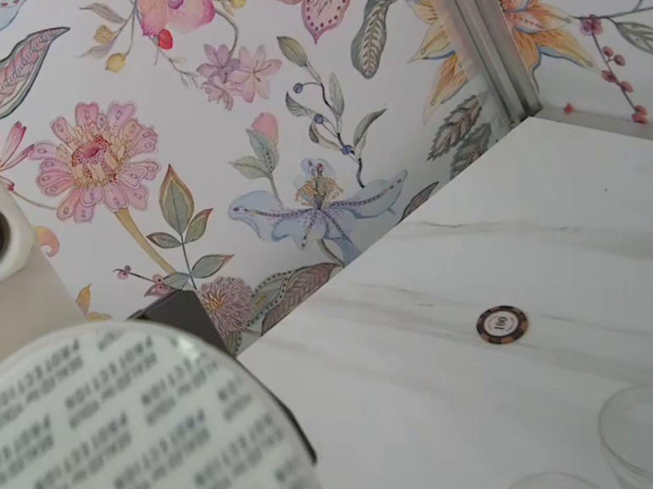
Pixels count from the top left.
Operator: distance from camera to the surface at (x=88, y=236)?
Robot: Maybe 26.0 inches.
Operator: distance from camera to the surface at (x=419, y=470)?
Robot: Maybe 21.3 inches.
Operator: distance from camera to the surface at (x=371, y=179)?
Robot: Maybe 32.5 inches.
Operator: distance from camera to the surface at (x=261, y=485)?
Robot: Maybe 2.9 inches.
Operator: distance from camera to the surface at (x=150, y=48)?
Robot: Maybe 24.6 inches.
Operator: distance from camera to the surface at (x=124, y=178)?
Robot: Maybe 26.0 inches.
